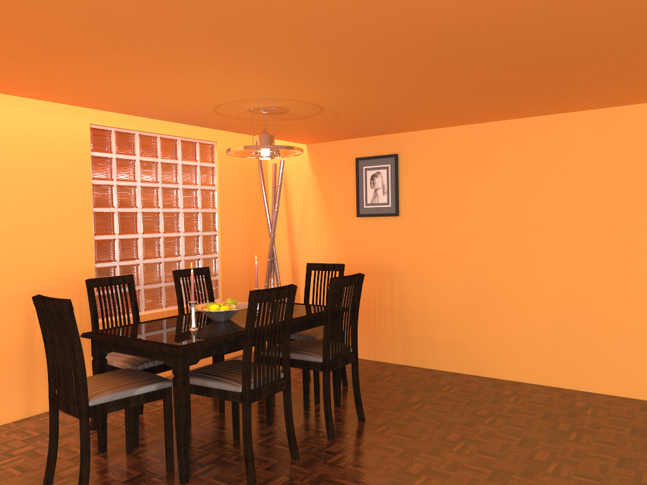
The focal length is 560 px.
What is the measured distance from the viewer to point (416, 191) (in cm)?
405

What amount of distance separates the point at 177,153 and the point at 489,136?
7.17ft

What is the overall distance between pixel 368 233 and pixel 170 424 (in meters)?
2.28

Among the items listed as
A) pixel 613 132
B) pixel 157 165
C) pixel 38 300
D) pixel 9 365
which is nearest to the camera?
pixel 38 300

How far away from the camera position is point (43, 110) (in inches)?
128

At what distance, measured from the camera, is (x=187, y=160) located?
4.14 meters

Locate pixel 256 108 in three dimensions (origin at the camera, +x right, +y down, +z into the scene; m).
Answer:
(-0.38, -0.75, 3.13)

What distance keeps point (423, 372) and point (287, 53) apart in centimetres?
259

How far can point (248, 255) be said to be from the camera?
15.3 ft

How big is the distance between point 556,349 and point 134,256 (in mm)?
2817

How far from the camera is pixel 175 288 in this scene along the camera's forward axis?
342 centimetres

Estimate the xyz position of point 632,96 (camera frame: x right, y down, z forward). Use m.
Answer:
(1.66, -0.78, 3.00)

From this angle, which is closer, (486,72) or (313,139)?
(486,72)

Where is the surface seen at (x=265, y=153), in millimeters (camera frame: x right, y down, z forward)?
(-326, -499, 3128)

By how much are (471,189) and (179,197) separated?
6.80ft

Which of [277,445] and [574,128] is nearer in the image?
[277,445]

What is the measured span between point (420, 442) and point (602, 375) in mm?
1401

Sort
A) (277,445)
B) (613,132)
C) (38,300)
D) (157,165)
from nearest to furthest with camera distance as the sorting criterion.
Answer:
1. (38,300)
2. (277,445)
3. (613,132)
4. (157,165)

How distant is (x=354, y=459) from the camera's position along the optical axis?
8.30 feet

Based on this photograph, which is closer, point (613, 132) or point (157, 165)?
point (613, 132)

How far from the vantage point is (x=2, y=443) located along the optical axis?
9.19ft

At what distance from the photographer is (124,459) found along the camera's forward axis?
258 centimetres

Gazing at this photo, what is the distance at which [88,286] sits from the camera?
2.95m
